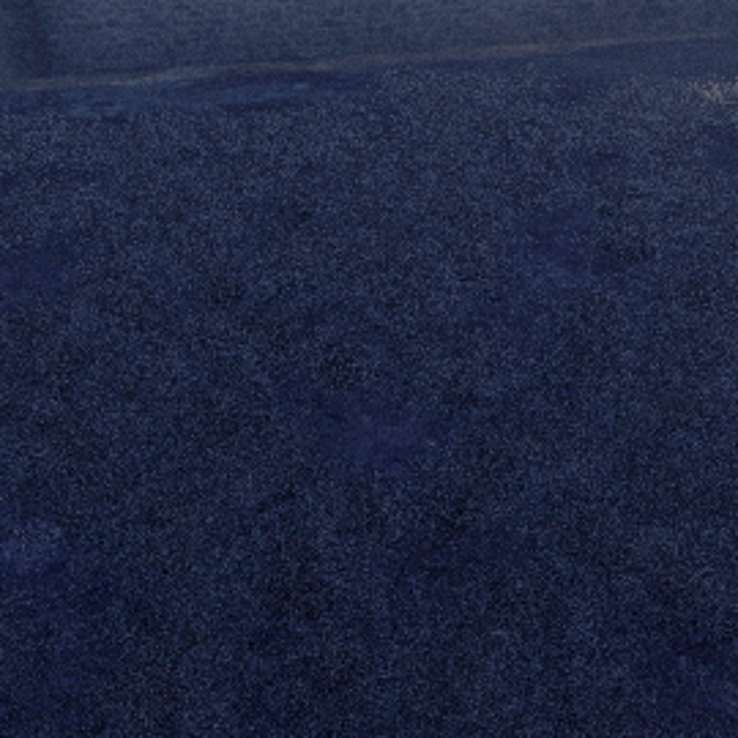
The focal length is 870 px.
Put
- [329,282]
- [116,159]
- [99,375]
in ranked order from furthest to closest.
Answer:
[116,159]
[329,282]
[99,375]

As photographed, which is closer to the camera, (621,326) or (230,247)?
(621,326)

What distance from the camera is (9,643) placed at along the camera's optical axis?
5.37 metres

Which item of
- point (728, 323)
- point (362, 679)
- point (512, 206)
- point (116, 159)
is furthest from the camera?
point (116, 159)

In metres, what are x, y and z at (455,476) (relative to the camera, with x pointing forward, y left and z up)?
(6.70, -0.57, -0.76)

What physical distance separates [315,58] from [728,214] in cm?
950

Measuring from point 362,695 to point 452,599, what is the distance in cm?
78

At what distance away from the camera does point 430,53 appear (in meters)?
16.9

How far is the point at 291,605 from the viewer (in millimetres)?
5710

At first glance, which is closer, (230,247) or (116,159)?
(230,247)

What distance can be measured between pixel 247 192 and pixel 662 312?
15.8ft

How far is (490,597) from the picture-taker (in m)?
5.77

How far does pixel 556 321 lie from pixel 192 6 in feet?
37.7

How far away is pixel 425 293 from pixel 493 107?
533 cm

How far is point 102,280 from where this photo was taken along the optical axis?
8.69 metres

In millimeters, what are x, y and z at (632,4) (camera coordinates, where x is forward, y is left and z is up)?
(17006, -4794, 6891)

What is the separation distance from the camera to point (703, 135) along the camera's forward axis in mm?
12149

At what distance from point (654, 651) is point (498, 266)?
4.80 meters

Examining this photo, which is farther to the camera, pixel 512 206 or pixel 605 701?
pixel 512 206

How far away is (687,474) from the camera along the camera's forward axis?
630cm

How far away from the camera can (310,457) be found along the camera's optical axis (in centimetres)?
667

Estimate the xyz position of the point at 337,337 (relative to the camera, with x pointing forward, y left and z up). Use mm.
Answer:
(7808, 323, 299)

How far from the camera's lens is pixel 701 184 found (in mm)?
10532
